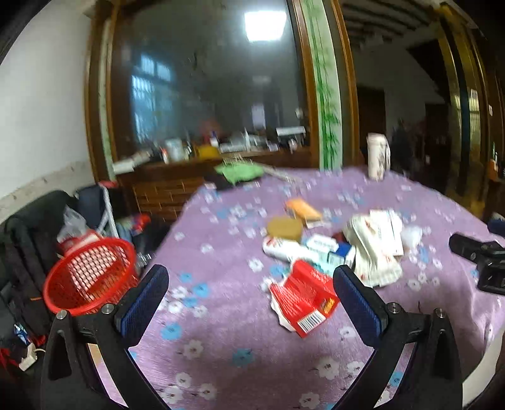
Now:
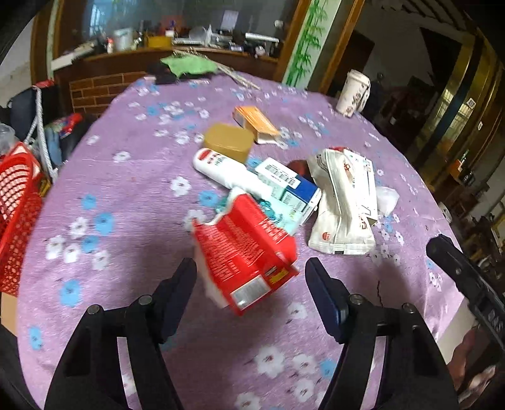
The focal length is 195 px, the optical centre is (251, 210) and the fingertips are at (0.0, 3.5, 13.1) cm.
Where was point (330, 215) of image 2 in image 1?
[363, 262]
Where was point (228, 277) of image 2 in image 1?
[295, 314]
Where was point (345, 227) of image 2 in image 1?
[375, 266]
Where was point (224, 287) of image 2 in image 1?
[293, 320]
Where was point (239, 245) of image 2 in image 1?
[301, 293]
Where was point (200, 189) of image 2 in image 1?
[270, 265]
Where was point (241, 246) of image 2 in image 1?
[302, 294]
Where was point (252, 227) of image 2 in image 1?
[307, 277]
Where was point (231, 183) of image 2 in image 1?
[290, 256]
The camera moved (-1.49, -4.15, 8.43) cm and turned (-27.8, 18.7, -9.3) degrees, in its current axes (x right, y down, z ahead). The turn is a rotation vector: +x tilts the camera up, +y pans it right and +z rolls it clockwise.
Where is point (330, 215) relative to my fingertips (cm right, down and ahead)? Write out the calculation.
In image 1: (363, 262)
Lens distortion: too large to triangulate
Depth ~ 19.2 cm
Right of the camera ~ 8.3 cm
Down from the camera ~ 0.6 cm
From the fingertips = (right, down, depth) - fingertips = (8.3, 0.6, 19.2) - (0.0, 3.5, 13.1) = (8.3, -2.9, 6.1) cm
Between the fingers? no
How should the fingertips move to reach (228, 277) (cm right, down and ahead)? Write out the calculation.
In image 1: (295, 314)
Lens distortion: too large to triangulate
Depth ~ 15.2 cm
Right of the camera ~ -1.8 cm
Down from the camera ~ 5.5 cm
From the fingertips = (right, down, depth) - fingertips = (-1.8, 5.5, 15.2) - (0.0, 3.5, 13.1) = (-1.8, 2.0, 2.1) cm
Between the fingers? no
